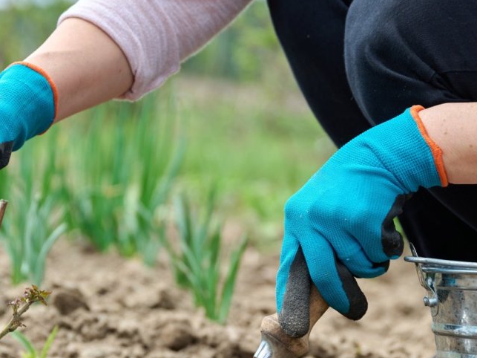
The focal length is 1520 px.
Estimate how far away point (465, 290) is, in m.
1.118
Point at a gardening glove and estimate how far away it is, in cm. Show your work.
Position in the image: (352, 217)
Endpoints: (282, 326), (421, 108)
Span in pixels = sqrt((421 - 282)**2 + (326 - 108)**2) = 259 px
Physical span ~ 19.1 cm
Depth = focal length * physical span / span in pixels = 1520 * 19.1 / 259 = 112.1 cm
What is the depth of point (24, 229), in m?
1.762
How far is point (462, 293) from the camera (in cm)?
112.2
